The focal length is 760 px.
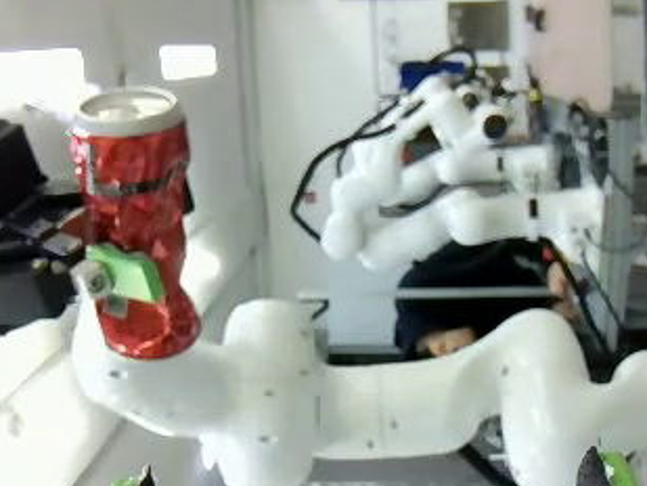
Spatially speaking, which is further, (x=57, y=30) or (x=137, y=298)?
(x=57, y=30)

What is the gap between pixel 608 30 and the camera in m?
1.661

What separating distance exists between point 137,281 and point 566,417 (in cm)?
54.4

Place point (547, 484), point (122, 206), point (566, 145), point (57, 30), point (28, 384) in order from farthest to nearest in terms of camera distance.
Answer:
point (57, 30), point (28, 384), point (566, 145), point (547, 484), point (122, 206)

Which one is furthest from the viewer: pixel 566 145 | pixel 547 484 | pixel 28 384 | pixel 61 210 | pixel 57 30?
pixel 57 30

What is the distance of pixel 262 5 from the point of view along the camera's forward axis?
559.9cm

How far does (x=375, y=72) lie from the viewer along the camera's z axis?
5742 mm

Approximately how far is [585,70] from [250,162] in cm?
376.5

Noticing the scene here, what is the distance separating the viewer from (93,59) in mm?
3172

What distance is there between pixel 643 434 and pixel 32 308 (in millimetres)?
684

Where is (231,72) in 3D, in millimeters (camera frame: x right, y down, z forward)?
(-621, -1155, 5090)

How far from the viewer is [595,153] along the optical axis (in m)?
1.759

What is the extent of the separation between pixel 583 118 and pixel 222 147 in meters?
3.266

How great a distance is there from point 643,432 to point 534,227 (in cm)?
113.0

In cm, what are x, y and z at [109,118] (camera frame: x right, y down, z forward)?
(-9.1, -5.3, 31.6)

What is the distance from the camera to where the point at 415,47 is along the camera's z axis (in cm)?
568.8

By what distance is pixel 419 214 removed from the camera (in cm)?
188.2

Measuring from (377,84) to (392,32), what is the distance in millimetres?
418

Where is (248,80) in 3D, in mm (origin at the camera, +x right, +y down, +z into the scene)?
(-542, -1172, 5450)

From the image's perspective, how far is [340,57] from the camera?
18.700 ft

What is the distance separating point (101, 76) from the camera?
323.8cm

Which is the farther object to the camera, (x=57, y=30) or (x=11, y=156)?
(x=57, y=30)
